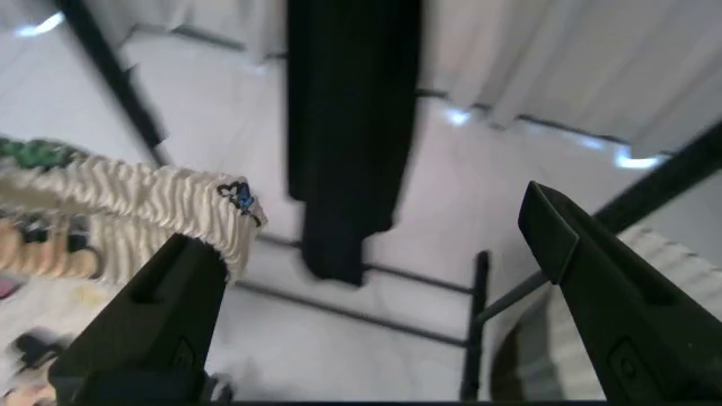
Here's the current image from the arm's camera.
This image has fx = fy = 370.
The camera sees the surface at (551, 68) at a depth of 44.7 inches.
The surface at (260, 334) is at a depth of 35.5 inches.
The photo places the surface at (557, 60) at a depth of 44.2 inches.
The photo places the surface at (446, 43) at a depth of 46.2 inches.
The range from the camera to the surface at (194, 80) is 52.4 inches.
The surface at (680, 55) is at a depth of 40.8 inches.
